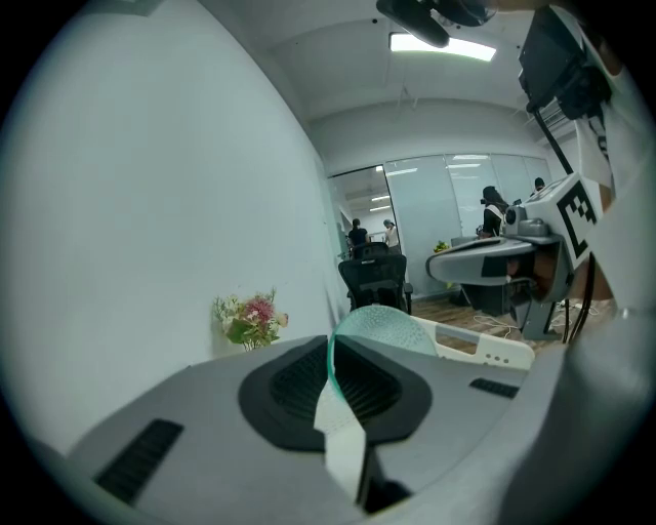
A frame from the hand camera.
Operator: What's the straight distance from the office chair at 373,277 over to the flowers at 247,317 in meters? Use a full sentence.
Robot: Taking depth into account, the office chair at 373,277 and the flowers at 247,317 are 1.02 m apart.
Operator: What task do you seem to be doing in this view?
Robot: The task isn't clear from this view, which mainly shows an office-like room.
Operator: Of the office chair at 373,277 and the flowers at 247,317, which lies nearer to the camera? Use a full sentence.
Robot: Out of the office chair at 373,277 and the flowers at 247,317, closest to the camera is the flowers.
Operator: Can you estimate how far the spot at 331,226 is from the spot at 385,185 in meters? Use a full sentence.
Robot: Going straight from the spot at 385,185 to the spot at 331,226 covers 1.31 m.
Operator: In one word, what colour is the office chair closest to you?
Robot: Black
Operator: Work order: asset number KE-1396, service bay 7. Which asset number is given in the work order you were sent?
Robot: The asset number in the work order is KE-1396.
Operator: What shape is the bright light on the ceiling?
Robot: The ceiling light is a long, narrow rectangle.
